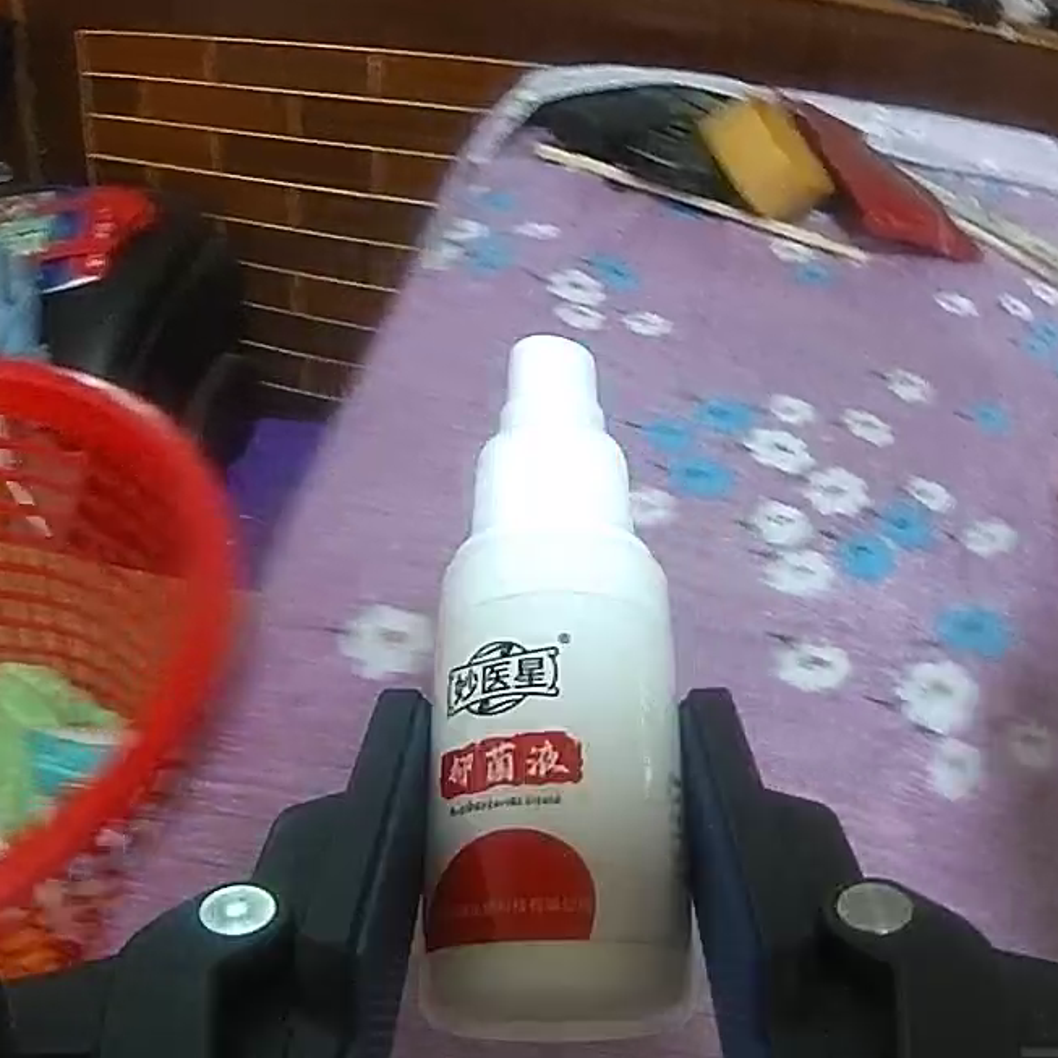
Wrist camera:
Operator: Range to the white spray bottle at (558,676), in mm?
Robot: From the viewpoint of this photo, the white spray bottle at (558,676) is 107 mm away.
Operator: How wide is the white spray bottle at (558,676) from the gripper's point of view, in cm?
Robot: The width across the white spray bottle at (558,676) works out to 2.8 cm.
